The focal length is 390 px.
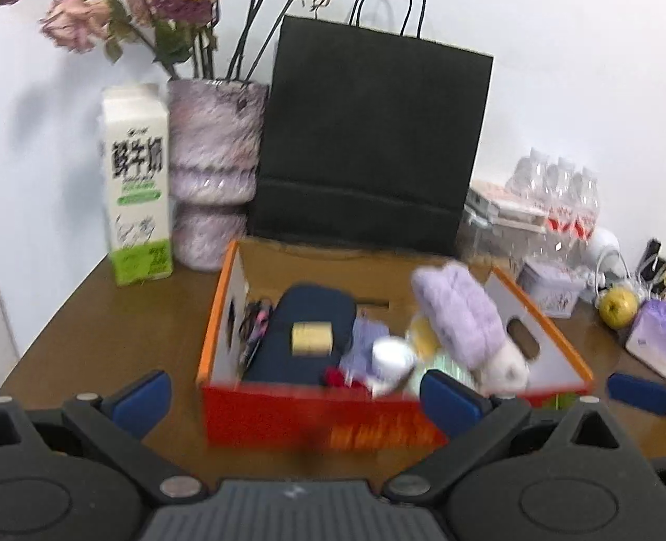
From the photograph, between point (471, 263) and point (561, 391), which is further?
point (471, 263)

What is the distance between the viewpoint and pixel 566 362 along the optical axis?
321 mm

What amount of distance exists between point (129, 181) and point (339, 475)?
35.5cm

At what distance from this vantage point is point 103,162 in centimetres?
35.3

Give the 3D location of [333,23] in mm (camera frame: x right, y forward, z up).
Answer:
(7, 380, 280)

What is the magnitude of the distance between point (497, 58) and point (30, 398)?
71.0 centimetres

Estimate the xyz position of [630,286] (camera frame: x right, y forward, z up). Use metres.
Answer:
(0.569, 0.583, -0.028)

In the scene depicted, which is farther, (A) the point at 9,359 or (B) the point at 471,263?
(A) the point at 9,359

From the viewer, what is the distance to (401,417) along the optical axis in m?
0.252

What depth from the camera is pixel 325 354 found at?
0.308m

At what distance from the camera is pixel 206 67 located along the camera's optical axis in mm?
375

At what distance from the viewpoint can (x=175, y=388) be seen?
0.299m

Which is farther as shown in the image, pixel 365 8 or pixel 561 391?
pixel 365 8

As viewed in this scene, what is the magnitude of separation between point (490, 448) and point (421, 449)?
0.790ft

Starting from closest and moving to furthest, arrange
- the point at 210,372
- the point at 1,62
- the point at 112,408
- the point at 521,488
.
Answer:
the point at 521,488
the point at 112,408
the point at 210,372
the point at 1,62

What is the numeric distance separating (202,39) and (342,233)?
284 millimetres

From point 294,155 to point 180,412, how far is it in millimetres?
304

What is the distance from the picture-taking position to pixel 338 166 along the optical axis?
0.449m

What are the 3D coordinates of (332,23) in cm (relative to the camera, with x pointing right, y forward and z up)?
(0.6, 38.0, 27.9)

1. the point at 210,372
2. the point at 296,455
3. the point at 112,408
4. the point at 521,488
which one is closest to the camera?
the point at 521,488

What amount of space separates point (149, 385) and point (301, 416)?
0.144 meters

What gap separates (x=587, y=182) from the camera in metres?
0.561

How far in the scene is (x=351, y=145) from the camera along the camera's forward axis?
438 mm
